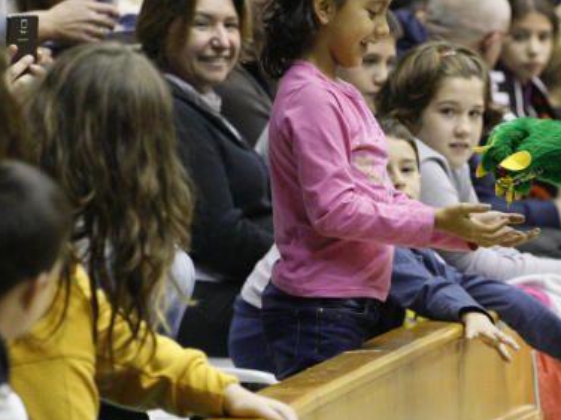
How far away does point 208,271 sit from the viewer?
10213 millimetres

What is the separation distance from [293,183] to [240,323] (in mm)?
634

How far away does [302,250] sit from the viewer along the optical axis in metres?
8.72

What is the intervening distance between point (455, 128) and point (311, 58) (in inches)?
62.1

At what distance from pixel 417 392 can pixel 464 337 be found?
0.55 metres

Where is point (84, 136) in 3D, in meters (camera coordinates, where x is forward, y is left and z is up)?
(7.17, 0.33, 0.12)

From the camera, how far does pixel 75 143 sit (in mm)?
7179

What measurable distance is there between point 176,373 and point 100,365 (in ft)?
0.57

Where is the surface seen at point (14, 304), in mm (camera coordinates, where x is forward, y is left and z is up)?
(5814, 361, -128)

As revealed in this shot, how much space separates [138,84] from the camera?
7.21 m

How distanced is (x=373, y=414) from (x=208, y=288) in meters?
2.17

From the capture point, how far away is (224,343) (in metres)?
10.1

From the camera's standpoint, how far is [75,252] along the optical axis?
6933mm

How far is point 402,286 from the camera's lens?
917cm

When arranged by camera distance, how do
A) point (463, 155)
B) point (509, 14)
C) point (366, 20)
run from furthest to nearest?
point (509, 14), point (463, 155), point (366, 20)

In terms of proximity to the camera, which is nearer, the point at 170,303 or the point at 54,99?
the point at 54,99

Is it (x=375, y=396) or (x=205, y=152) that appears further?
(x=205, y=152)

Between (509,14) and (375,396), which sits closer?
(375,396)

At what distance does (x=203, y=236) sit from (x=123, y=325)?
10.3ft

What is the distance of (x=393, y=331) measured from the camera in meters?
8.92

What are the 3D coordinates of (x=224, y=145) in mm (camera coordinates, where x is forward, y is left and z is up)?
(10184, 133, 155)

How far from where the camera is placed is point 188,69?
1011 centimetres

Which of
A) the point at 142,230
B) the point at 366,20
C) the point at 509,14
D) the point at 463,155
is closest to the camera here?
the point at 142,230
